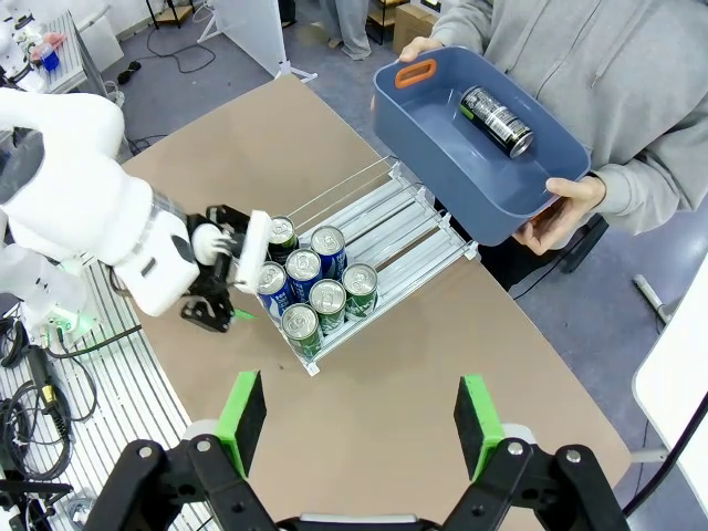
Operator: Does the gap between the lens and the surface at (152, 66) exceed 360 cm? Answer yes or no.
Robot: No
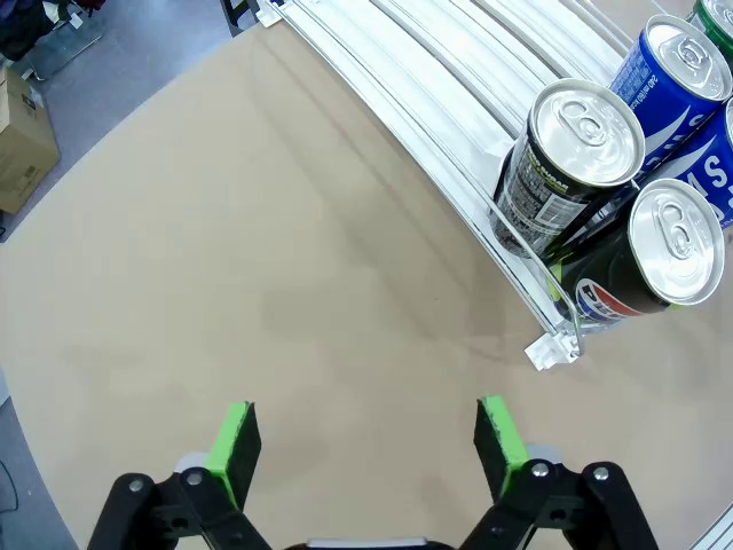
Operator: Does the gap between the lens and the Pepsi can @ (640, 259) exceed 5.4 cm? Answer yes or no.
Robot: Yes
